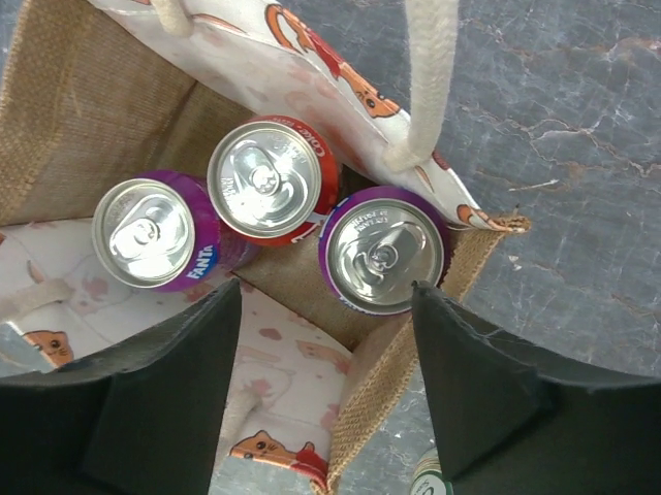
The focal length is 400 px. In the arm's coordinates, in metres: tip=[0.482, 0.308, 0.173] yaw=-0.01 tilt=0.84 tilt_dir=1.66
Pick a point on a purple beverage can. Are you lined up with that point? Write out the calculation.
Purple beverage can: pixel (384, 241)
Going straight down, the gripper lands at: (335, 279)
Gap right in the image ~ 0.023 m
Gap up in the image ~ 0.018 m
Image right, in the arm's axes = (cos(yaw), sin(yaw)) = (cos(-0.01), sin(-0.01)) = (1.000, -0.010)
Image up, in the arm's axes = (-sin(yaw), cos(yaw)) = (0.010, 1.000)
Move = gap right * image right + gap up * image up = 0.023 * (1.000, -0.010) + 0.018 * (0.010, 1.000) = (0.023, 0.018) m
Goal = tip + move = (0.482, 0.308) + (0.023, 0.018) = (0.505, 0.326) m
Distance to move = sqrt(0.023**2 + 0.018**2) = 0.029 m
Lined up (within 0.02 m)? 0.029 >= 0.02, so no
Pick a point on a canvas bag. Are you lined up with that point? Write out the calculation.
Canvas bag: pixel (97, 112)
Going straight down, the gripper lands at: (335, 279)
Gap right in the image ~ -0.116 m
Gap up in the image ~ 0.080 m
Image right, in the arm's axes = (cos(yaw), sin(yaw)) = (cos(-0.01), sin(-0.01)) = (1.000, -0.010)
Image up, in the arm's axes = (-sin(yaw), cos(yaw)) = (0.010, 1.000)
Move = gap right * image right + gap up * image up = -0.116 * (1.000, -0.010) + 0.080 * (0.010, 1.000) = (-0.115, 0.081) m
Goal = tip + move = (0.482, 0.308) + (-0.115, 0.081) = (0.367, 0.389) m
Distance to move = sqrt((-0.115)**2 + 0.081**2) = 0.141 m
Lined up (within 0.02 m)? 0.141 >= 0.02, so no
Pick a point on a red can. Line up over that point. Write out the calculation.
Red can: pixel (274, 170)
Going straight down, the gripper lands at: (335, 279)
Gap right in the image ~ -0.028 m
Gap up in the image ~ 0.051 m
Image right, in the arm's axes = (cos(yaw), sin(yaw)) = (cos(-0.01), sin(-0.01)) = (1.000, -0.010)
Image up, in the arm's axes = (-sin(yaw), cos(yaw)) = (0.010, 1.000)
Move = gap right * image right + gap up * image up = -0.028 * (1.000, -0.010) + 0.051 * (0.010, 1.000) = (-0.027, 0.051) m
Goal = tip + move = (0.482, 0.308) + (-0.027, 0.051) = (0.455, 0.359) m
Distance to move = sqrt((-0.027)**2 + 0.051**2) = 0.058 m
Lined up before the move (within 0.02 m)? 0.058 >= 0.02, so no
